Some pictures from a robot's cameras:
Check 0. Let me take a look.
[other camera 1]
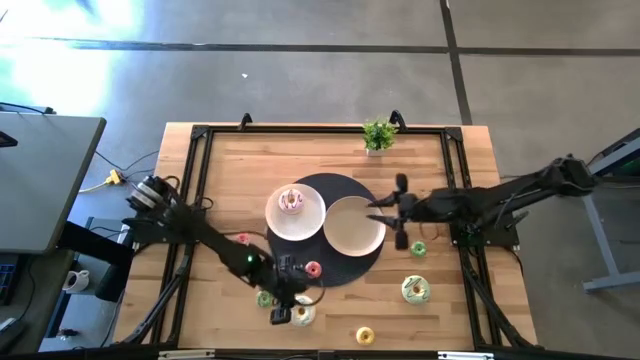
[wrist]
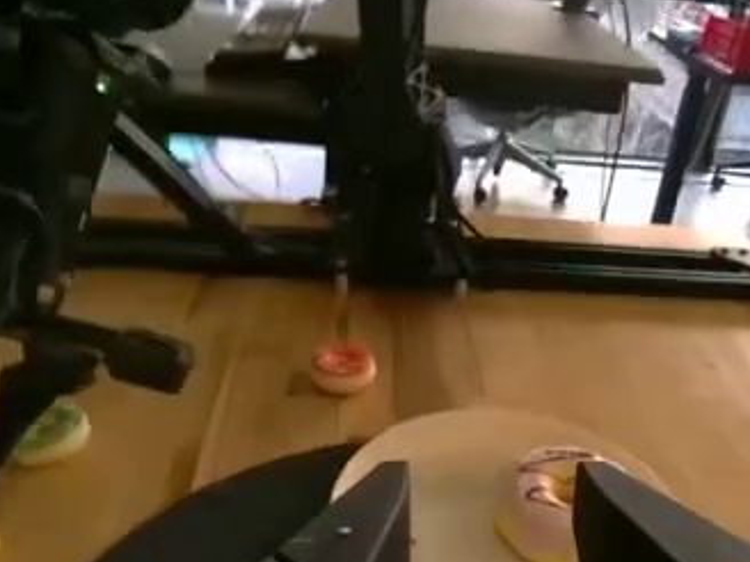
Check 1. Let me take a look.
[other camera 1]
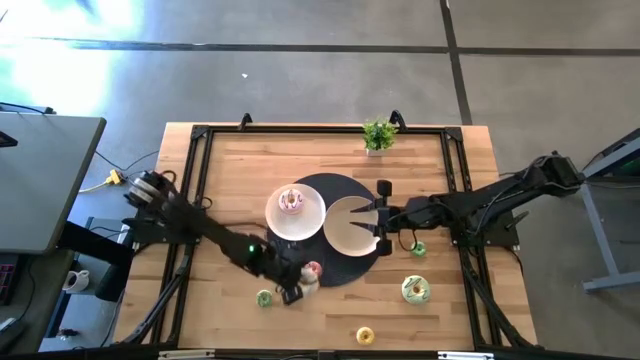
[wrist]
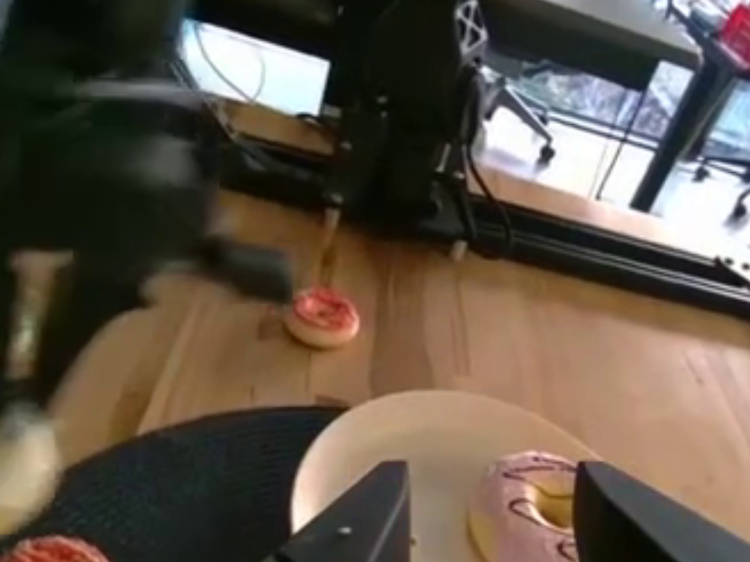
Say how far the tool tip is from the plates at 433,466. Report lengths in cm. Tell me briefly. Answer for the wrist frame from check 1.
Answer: The separation between the fingertips and the plates at 433,466 measures 31.2cm.
